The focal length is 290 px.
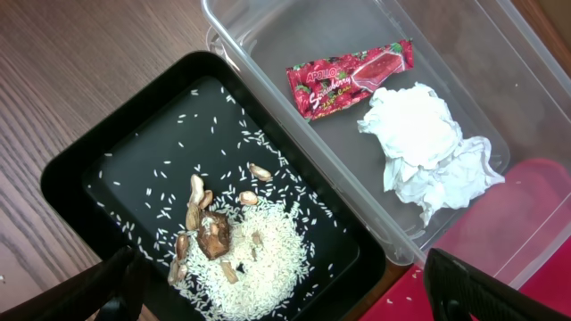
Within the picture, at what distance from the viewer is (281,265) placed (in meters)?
0.296

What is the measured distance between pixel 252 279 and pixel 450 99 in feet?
0.965

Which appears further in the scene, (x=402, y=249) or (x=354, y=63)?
(x=354, y=63)

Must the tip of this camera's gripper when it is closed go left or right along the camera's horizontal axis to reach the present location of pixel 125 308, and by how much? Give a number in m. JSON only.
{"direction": "left", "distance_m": 0.046}

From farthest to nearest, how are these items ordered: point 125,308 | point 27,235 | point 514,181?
1. point 514,181
2. point 27,235
3. point 125,308

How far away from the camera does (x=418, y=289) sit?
0.316 m

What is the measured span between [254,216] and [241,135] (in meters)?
0.082

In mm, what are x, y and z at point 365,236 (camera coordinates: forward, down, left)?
(297, 77, -81)

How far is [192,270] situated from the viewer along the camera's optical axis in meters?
0.284

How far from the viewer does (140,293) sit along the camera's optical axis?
0.299ft

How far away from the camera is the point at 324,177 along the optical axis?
0.288m

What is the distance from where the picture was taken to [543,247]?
0.728 ft

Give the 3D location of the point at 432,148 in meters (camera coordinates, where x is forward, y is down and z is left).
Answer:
(0.287, -0.013, -0.146)

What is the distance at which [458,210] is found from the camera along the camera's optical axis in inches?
12.39

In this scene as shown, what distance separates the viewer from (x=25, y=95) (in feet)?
0.885

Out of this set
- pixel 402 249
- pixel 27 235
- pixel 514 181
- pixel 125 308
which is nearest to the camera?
pixel 125 308

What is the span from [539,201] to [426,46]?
19.2cm

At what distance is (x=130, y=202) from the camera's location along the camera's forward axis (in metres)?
0.280

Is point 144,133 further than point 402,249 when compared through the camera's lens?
Yes

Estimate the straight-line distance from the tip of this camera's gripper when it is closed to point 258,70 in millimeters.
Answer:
144

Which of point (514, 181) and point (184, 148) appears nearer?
point (184, 148)

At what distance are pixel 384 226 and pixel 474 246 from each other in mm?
133

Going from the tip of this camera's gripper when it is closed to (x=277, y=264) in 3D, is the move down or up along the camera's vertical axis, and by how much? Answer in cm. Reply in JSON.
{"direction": "down", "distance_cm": 7.1}

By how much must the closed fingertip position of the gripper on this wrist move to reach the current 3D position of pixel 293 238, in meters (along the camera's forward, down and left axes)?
(0.203, 0.046, -0.008)

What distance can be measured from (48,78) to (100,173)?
103mm

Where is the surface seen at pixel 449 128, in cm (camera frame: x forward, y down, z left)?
(28.6, -3.2, -16.2)

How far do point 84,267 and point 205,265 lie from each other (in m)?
0.113
